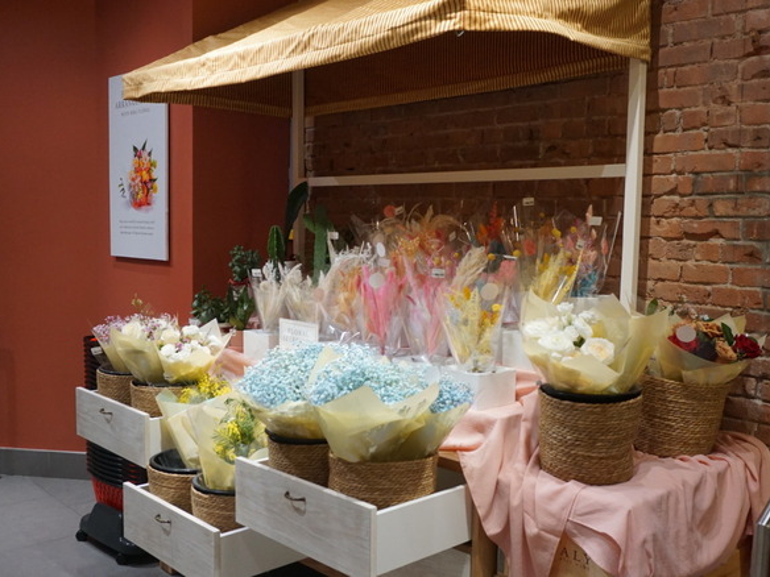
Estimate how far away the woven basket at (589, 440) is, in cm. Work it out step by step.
Endpoints: (537, 431), (638, 431)
Physical size ≈ 24.4 cm
Size in the image = 638 − 537 = 101 px
Focal length ≈ 810 px
Distance = focal length × physical size ÷ size in the image = 810 × 24.4 ÷ 101 = 195.7 cm
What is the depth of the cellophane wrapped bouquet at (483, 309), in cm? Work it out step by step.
Endpoints: (486, 246), (463, 369)
Physical size ≈ 35.9 cm
Size in the image = √((486 − 463)² + (369 − 246)²) = 125 px
Distance = focal length × physical size ÷ size in the image = 810 × 35.9 ÷ 125 = 232.6 cm
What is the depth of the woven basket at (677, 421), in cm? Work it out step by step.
Endpoints: (640, 416), (722, 416)
Physical size ≈ 22.4 cm
Size in the image = 722 − 640 = 82 px
Distance = focal length × physical size ÷ size in the image = 810 × 22.4 ÷ 82 = 221.3 cm
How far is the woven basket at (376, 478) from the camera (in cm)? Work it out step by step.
Endpoints: (328, 481), (436, 481)
Physical size ≈ 25.0 cm
Size in the image = 436 − 328 = 108 px
Distance = focal length × physical size ÷ size in the image = 810 × 25.0 ÷ 108 = 187.5 cm
